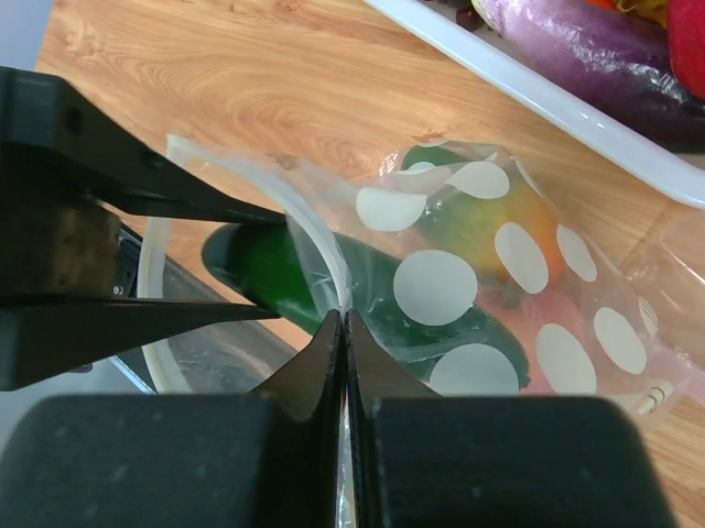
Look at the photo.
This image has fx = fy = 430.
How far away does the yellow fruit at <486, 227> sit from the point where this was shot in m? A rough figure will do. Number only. 0.16
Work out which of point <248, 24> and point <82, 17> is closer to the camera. point <248, 24>
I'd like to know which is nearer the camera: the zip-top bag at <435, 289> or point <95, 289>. zip-top bag at <435, 289>
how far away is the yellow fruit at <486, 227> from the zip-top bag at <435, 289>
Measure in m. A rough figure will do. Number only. 0.03
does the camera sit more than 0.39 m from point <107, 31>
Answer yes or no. Yes.
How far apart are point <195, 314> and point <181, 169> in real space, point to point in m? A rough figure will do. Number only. 0.06
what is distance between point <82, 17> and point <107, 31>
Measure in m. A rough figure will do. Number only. 0.06
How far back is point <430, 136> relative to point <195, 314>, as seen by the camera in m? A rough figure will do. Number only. 0.15
